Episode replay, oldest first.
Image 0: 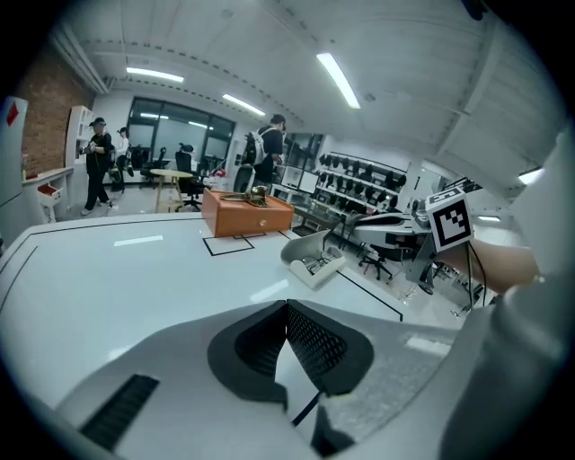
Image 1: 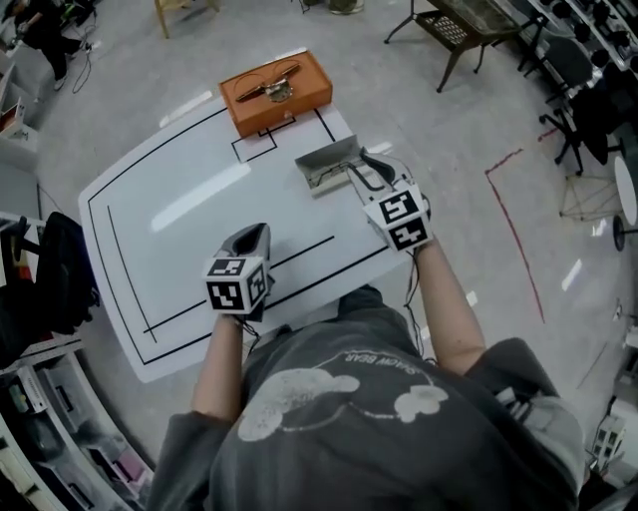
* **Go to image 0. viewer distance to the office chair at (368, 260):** 2.17 m
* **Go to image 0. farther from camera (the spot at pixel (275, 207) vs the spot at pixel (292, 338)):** the spot at pixel (275, 207)
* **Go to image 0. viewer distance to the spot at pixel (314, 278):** 0.23 m
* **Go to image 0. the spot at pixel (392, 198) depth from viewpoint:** 2.16 m
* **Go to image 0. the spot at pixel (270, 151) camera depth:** 1.48 m
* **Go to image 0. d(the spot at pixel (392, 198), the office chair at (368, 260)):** 1.29 m
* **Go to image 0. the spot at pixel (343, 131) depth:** 3.10 m
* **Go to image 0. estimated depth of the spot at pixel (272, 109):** 2.88 m
